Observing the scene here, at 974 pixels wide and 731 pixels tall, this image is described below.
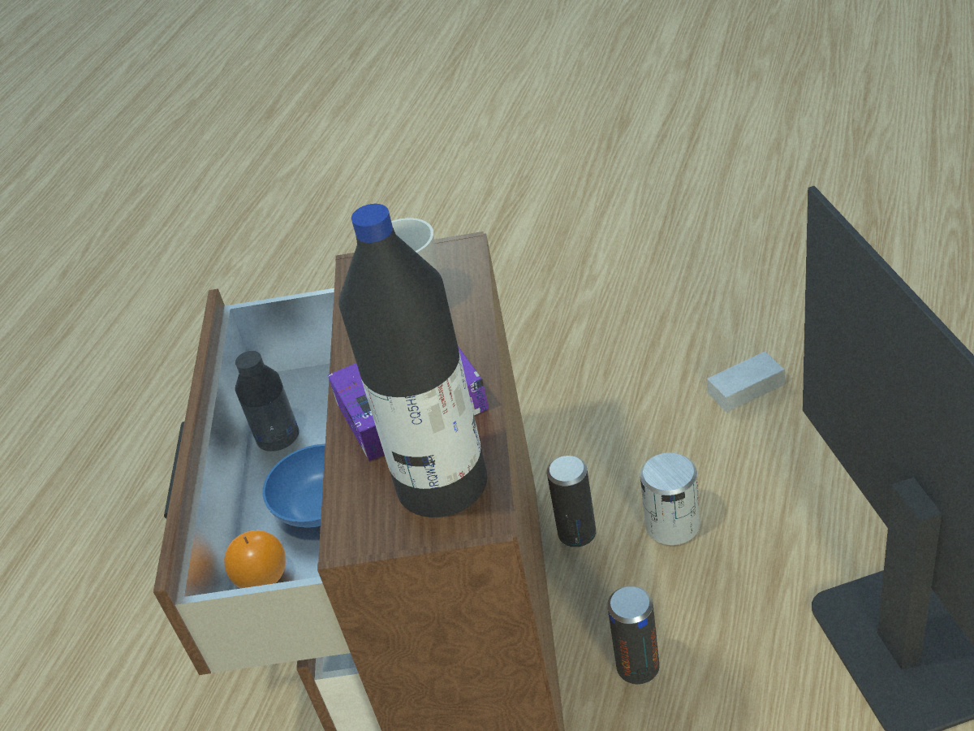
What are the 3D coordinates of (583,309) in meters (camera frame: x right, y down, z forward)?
(0.162, -0.093, 2.017)

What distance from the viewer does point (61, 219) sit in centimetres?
249.2

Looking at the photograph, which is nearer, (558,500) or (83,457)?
(558,500)

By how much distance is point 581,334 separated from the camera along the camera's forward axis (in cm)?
197.3

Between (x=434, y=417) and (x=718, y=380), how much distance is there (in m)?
0.857

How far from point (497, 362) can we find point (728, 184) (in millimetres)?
1097

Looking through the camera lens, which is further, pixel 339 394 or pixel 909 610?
pixel 909 610

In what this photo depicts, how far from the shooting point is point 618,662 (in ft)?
4.801

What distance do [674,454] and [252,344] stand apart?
0.565 m

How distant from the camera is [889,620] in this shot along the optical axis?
141.2 centimetres

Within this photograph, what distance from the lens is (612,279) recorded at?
2.064 m

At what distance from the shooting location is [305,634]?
3.867ft

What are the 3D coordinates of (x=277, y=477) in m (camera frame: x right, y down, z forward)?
(-0.236, 0.127, 1.363)

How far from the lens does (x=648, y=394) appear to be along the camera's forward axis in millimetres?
1846

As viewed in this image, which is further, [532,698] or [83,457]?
[83,457]

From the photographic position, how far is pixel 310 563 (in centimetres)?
129.3

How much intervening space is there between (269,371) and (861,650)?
779mm
